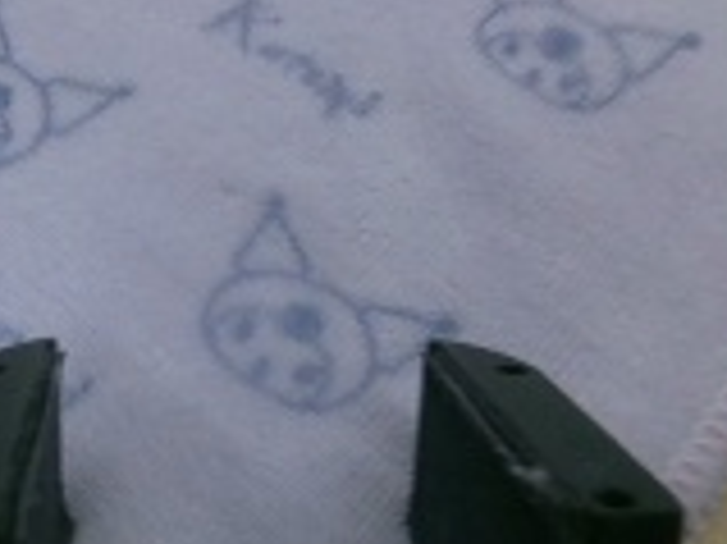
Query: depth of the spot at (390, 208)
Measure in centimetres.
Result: Depth: 11.8 centimetres.
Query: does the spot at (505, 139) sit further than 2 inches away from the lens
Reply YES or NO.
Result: YES
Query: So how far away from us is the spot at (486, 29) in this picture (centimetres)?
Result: About 14.1 centimetres.
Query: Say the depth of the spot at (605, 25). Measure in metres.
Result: 0.141 metres or so.
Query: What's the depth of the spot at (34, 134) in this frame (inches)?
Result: It's 4.8 inches away.
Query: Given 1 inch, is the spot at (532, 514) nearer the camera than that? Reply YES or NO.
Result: NO
